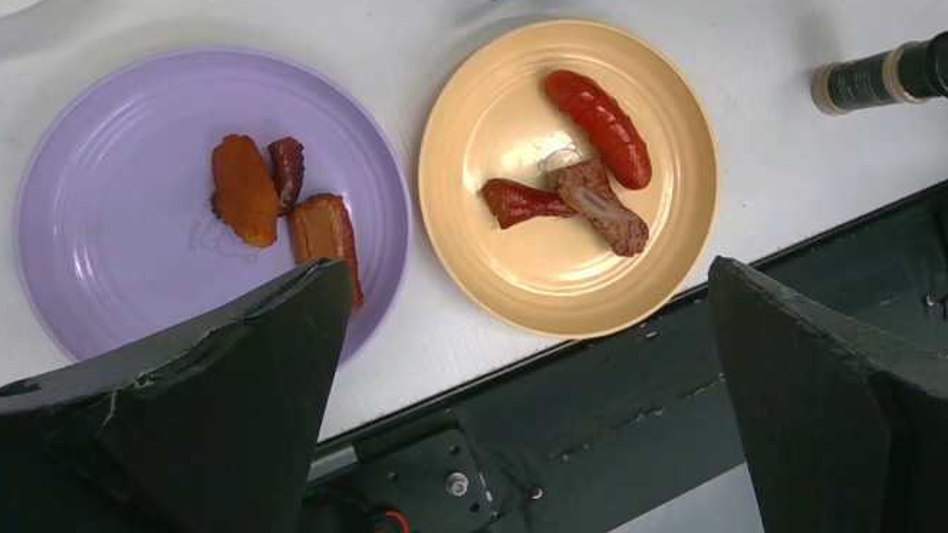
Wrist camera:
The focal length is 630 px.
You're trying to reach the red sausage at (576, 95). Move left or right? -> right
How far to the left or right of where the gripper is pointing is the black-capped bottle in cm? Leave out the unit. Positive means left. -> -23.8
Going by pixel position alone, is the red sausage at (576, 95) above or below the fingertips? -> above
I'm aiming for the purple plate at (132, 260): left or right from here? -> left
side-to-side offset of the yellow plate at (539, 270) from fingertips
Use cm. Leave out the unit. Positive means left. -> -0.5
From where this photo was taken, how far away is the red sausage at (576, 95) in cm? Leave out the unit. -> 39.0
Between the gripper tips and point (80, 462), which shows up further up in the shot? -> the gripper tips
